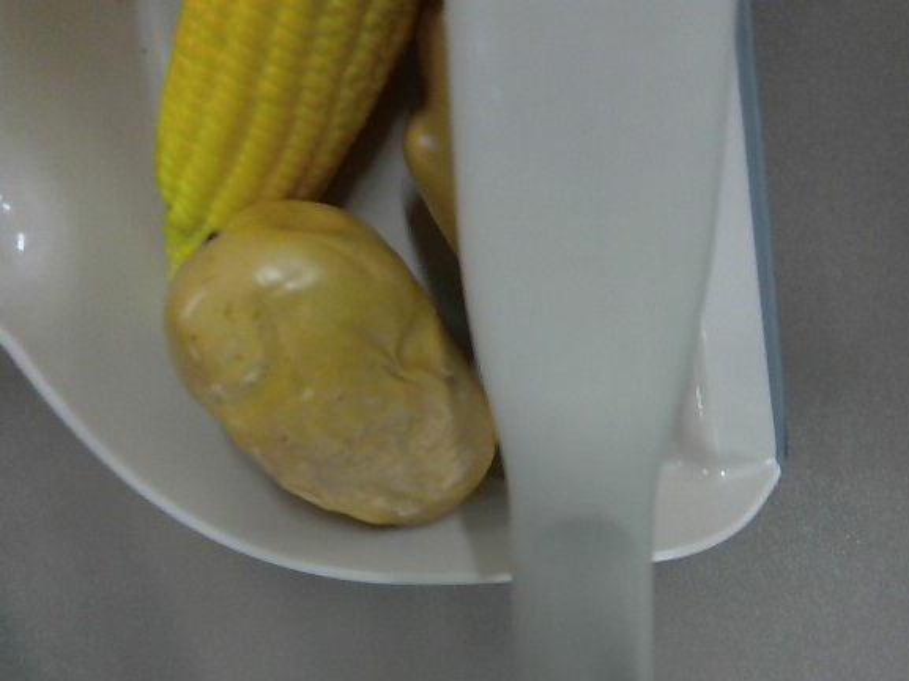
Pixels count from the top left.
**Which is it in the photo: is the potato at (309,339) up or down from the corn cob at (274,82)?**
down

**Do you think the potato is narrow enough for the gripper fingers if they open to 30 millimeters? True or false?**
False.

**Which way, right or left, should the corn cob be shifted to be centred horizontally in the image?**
right

